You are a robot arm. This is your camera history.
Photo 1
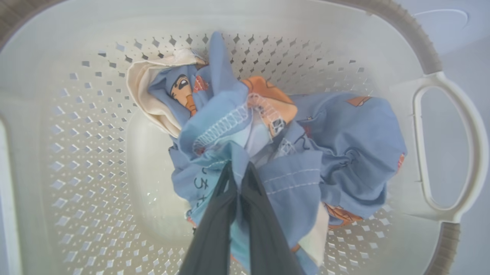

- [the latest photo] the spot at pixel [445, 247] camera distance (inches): 5.1
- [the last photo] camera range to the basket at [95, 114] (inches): 6.1
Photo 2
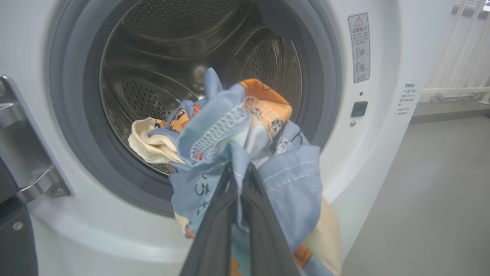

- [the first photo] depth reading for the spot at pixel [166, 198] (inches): 8.9
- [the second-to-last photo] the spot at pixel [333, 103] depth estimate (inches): 6.6
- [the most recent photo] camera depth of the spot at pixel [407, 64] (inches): 9.0
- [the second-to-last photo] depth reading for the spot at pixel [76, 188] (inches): 5.5
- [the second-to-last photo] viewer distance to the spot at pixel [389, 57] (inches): 5.7
